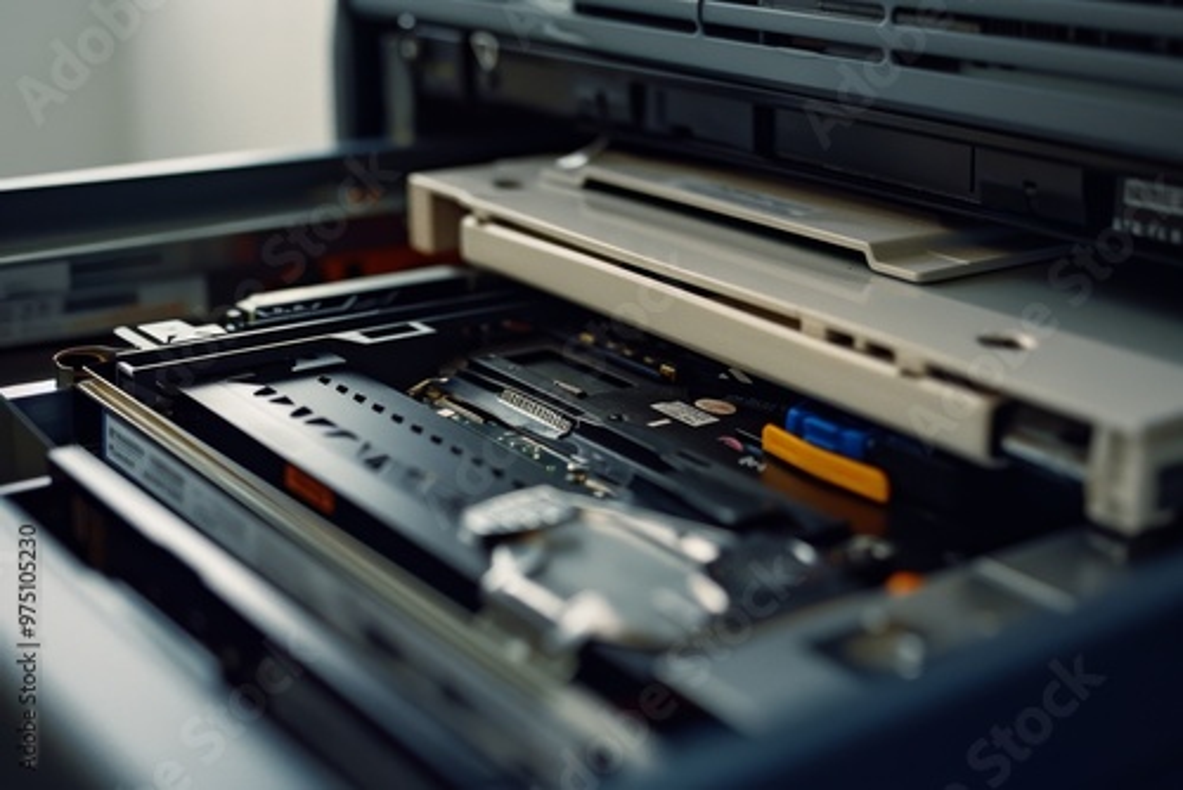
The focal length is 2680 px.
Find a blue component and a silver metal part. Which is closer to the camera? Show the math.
Blue component: at (829, 434), depth ≈ 79.4 cm
Silver metal part: at (597, 571), depth ≈ 70.6 cm
Depths: 70.6 < 79.4
Closer to the camera: silver metal part
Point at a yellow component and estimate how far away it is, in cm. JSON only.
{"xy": [826, 464], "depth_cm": 78.7}
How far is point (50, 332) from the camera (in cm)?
95.6
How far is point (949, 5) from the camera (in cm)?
79.2
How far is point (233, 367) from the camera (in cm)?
87.2
